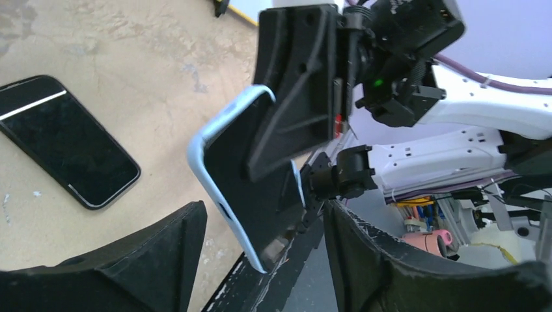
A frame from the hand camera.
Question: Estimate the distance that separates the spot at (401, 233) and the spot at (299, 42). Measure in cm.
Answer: Just about 83.7 cm.

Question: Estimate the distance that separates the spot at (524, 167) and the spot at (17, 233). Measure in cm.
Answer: Just about 61.0 cm.

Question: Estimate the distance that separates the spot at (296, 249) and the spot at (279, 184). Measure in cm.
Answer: Just about 33.4 cm.

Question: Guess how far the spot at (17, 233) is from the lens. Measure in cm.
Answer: Maybe 26.0 cm.

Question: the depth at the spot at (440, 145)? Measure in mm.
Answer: That's 450 mm.

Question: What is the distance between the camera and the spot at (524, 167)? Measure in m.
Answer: The spot at (524, 167) sits about 0.391 m away.

